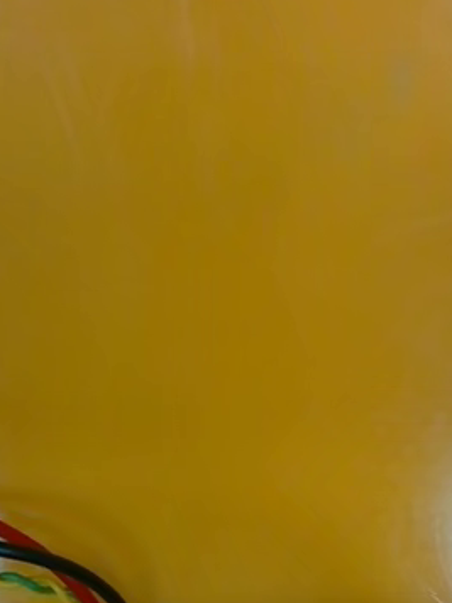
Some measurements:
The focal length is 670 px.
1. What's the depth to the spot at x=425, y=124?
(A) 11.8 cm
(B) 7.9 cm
B
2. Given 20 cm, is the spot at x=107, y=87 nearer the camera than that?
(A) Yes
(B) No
A
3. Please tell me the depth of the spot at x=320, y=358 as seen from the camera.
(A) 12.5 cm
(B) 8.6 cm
B
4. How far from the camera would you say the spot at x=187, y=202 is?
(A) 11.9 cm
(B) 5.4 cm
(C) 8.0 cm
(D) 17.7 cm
C
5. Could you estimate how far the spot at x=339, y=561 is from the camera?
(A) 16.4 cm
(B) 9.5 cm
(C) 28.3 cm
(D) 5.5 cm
B
